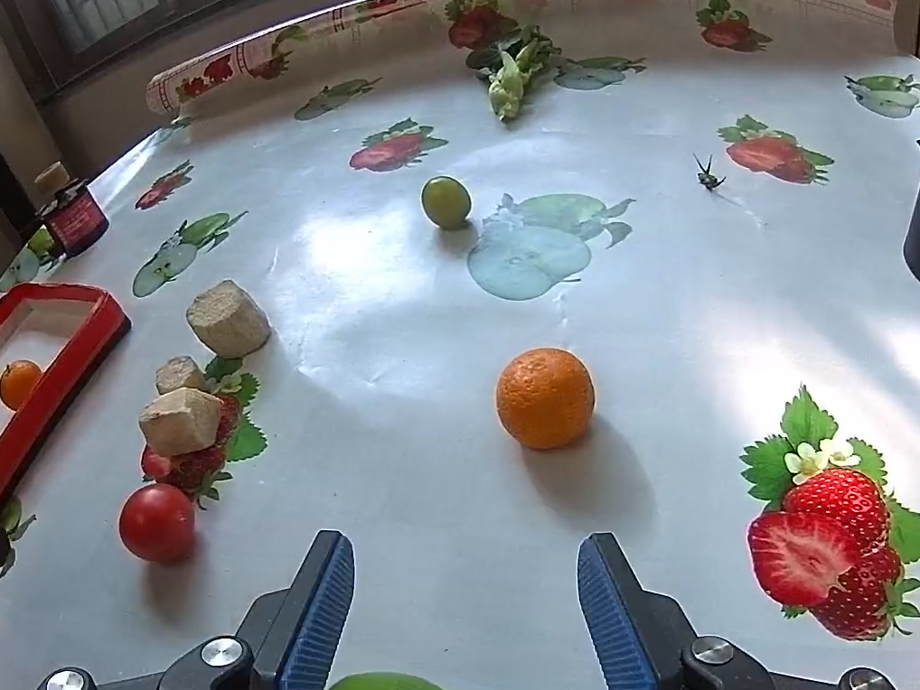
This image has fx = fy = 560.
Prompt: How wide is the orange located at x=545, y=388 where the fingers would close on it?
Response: 3.3 centimeters

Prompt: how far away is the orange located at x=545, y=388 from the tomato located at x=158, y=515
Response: 15.1 centimeters

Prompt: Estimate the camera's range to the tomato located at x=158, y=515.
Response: 18.7 centimeters

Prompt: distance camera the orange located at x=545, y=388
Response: 18.1 centimeters

